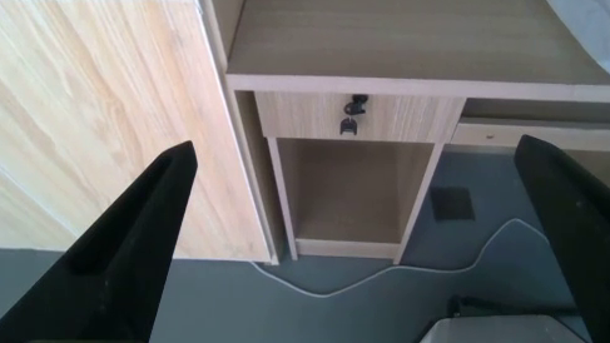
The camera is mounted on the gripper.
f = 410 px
- What's the camera's distance to the surface at column 287, row 58?
- approximately 0.544 m
- What's the camera's distance to the surface at column 148, row 30?
- approximately 0.484 m
- What's the camera's distance to the surface at column 350, row 229?
- approximately 1.034 m
- What's the camera's distance to the surface at column 385, row 13?
- approximately 0.594 m
